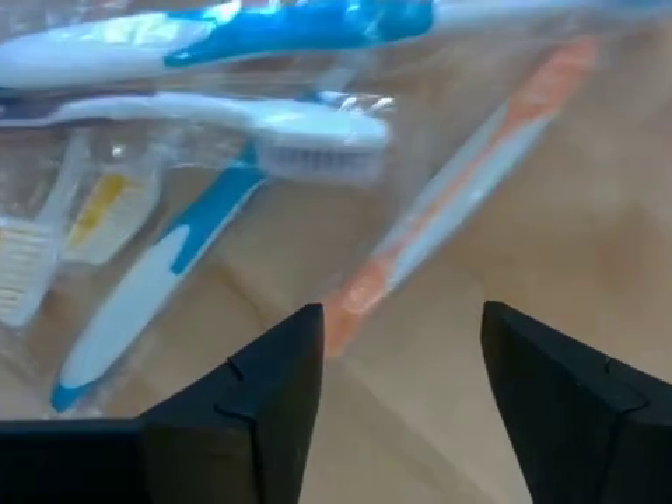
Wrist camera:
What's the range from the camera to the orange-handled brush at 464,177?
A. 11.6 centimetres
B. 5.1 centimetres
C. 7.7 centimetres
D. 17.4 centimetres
A.
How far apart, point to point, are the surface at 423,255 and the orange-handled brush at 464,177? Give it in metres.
0.023 metres
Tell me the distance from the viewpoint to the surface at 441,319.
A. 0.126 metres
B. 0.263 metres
A.
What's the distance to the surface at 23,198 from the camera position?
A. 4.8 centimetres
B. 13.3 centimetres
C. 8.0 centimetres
B.
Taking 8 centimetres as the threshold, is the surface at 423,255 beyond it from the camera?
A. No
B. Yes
B.
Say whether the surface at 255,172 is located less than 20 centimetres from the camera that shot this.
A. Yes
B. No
A.
